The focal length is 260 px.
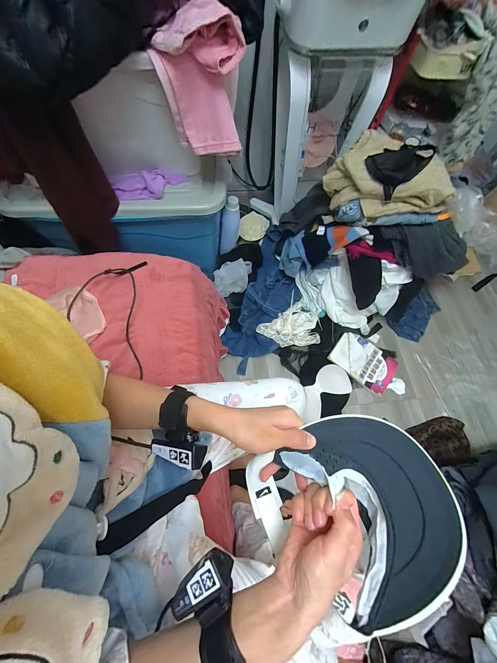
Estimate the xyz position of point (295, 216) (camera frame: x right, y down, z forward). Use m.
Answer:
(0.190, -0.470, 1.062)

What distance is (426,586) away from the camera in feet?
0.71

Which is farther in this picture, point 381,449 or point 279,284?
point 279,284

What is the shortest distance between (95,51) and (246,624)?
2.695 ft

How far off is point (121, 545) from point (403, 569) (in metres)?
0.32

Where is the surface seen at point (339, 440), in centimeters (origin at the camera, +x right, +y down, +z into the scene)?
(10.5, 12.6, 30.2)

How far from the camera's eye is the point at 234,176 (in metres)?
1.22

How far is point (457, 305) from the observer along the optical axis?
3.868 ft

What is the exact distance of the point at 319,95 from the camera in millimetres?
880

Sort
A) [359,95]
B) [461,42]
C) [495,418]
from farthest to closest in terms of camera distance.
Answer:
[495,418] → [359,95] → [461,42]

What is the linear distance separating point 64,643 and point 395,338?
1245 mm

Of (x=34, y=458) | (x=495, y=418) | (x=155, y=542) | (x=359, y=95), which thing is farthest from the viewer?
(x=495, y=418)

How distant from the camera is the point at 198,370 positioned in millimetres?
634

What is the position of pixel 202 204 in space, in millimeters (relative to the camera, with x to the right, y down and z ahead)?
(-147, -409, 840)

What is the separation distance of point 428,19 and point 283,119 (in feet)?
1.45

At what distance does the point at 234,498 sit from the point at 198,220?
90.0cm

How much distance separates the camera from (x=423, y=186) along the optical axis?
713 millimetres

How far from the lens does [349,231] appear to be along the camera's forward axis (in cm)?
84.8

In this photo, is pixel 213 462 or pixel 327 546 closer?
pixel 327 546

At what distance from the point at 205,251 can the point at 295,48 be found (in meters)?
0.63

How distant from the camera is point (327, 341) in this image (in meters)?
1.09

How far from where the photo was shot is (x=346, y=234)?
2.803 feet
